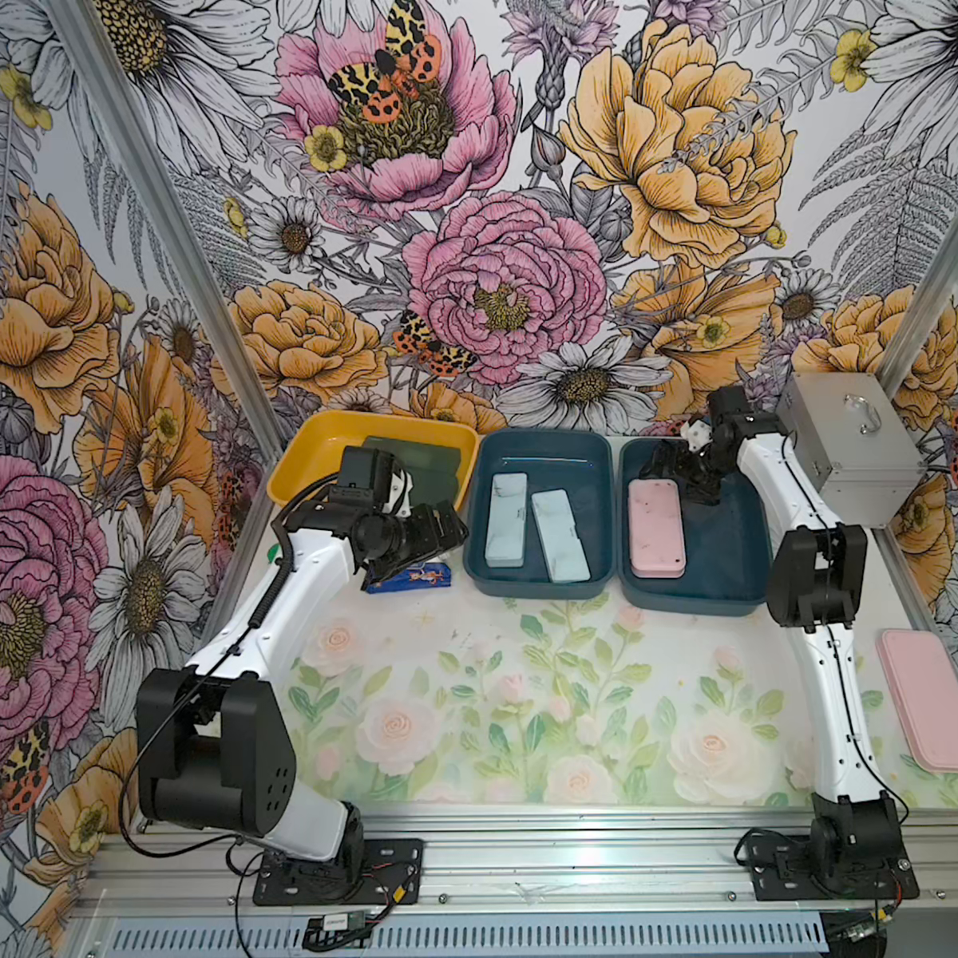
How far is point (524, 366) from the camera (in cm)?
113.4
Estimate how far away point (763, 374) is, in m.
1.163
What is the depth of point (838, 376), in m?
1.148
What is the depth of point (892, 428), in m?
1.047
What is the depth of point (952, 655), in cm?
98.9
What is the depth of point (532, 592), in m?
1.010
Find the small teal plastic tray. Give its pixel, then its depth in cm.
(498, 450), 113.4 cm
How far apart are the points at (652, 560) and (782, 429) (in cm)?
31.2
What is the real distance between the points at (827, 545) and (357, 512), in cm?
54.6
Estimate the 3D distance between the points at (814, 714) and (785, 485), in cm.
27.4
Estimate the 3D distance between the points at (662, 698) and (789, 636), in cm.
24.7
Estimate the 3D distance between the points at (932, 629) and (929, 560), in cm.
11.7
